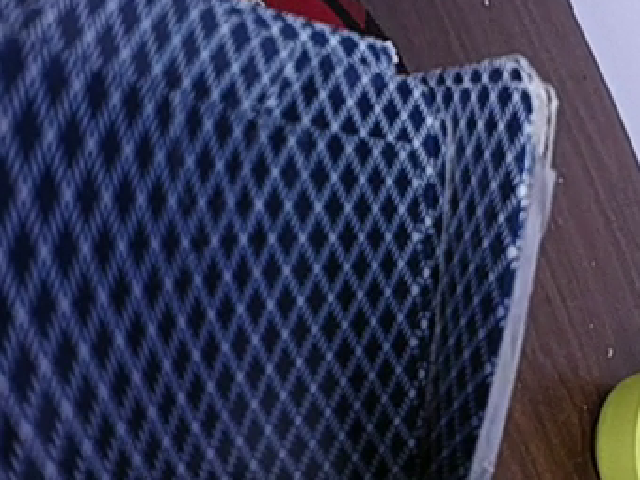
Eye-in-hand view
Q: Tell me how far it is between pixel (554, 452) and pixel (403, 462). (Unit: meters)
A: 0.348 meters
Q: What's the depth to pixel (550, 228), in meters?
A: 0.429 meters
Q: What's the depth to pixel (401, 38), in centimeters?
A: 38.0 centimeters
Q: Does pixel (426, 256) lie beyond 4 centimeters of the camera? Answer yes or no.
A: yes
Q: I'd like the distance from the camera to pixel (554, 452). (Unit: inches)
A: 15.3 inches
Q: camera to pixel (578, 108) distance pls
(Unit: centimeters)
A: 48.9 centimeters
